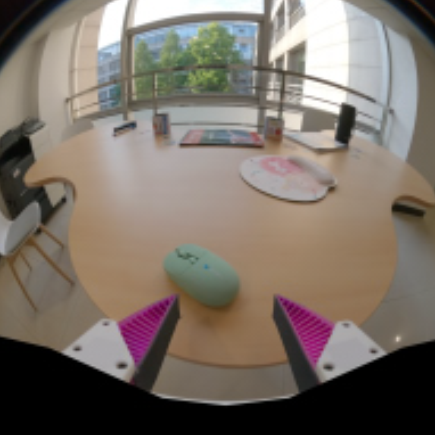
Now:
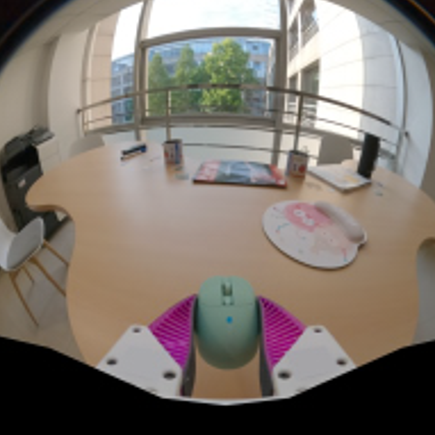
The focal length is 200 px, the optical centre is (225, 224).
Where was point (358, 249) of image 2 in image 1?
[328, 191]
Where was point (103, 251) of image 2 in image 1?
[102, 199]
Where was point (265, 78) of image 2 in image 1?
[251, 60]
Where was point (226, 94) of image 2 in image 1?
[212, 76]
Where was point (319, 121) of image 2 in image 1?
[306, 99]
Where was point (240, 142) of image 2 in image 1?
[225, 119]
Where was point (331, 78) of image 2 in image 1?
[317, 59]
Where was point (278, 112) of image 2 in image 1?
[262, 90]
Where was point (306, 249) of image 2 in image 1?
[277, 187]
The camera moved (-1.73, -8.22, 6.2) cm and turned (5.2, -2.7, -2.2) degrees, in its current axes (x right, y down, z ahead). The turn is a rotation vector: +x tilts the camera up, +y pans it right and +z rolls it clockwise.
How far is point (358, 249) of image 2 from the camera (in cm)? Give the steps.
In image 1: (328, 191)
Lens distortion: too large to triangulate
Estimated depth ≈ 35.4 cm
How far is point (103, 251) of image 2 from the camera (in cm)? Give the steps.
In image 1: (102, 199)
Lens distortion: too large to triangulate
Estimated depth ≈ 32.7 cm
